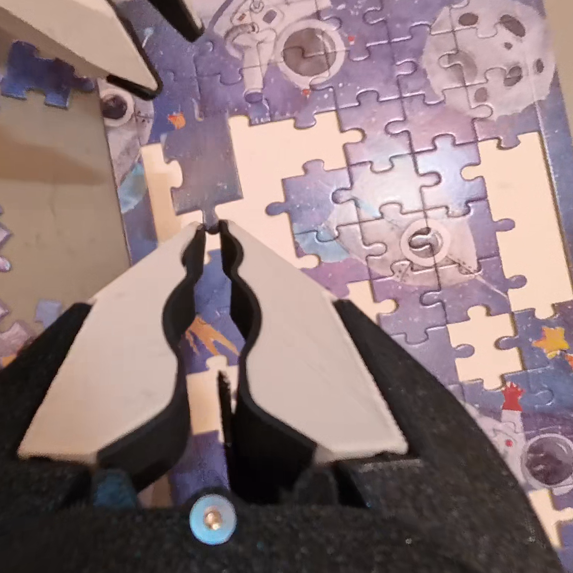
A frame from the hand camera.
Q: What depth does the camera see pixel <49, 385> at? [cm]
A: approximately 6.8 centimetres
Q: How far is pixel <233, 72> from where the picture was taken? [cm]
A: approximately 18.0 centimetres
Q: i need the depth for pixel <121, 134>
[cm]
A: approximately 17.0 centimetres
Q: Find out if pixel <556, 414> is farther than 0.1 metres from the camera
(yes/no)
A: yes
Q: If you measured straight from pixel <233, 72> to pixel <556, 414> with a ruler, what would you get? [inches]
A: approximately 8.6 inches
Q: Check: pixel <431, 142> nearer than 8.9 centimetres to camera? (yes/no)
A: no
